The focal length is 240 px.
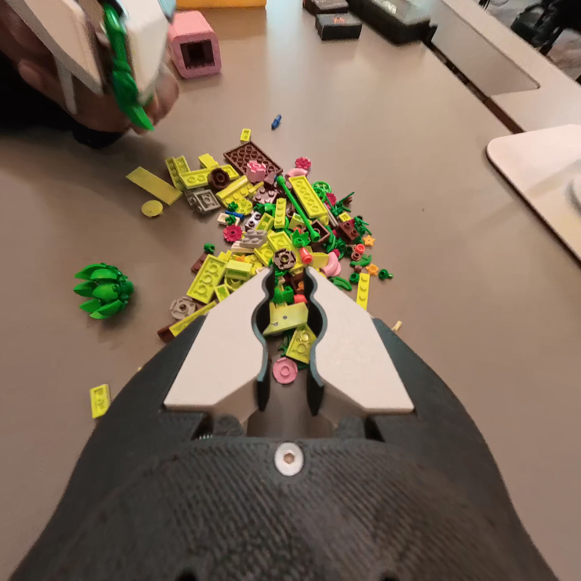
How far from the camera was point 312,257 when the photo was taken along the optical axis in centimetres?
17.2

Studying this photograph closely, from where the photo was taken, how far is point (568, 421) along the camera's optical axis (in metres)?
0.160

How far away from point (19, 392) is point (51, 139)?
0.215 m

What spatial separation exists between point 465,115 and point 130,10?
0.341 m

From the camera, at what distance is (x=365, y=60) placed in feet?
1.038

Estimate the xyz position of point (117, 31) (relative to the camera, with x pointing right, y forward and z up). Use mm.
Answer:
(-65, 92, 98)

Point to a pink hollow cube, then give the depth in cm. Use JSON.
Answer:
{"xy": [195, 47], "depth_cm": 26.1}

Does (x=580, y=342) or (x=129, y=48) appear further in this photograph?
(x=580, y=342)

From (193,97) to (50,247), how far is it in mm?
203

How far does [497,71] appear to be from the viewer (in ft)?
1.102

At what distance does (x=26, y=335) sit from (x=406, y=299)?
0.256m

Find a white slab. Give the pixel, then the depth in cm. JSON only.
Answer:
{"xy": [540, 169], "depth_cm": 25.4}

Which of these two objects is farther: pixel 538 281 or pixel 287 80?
pixel 287 80

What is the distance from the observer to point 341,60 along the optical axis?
0.311 meters

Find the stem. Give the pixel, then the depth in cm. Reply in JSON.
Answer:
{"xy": [121, 72], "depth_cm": 9.6}

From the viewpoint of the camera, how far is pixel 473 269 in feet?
0.661

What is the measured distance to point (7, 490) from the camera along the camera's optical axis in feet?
0.402

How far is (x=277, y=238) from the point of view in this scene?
0.181m

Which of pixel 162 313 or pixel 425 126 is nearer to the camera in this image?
pixel 162 313

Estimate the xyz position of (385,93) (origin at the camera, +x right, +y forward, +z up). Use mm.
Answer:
(113, 291, 235)
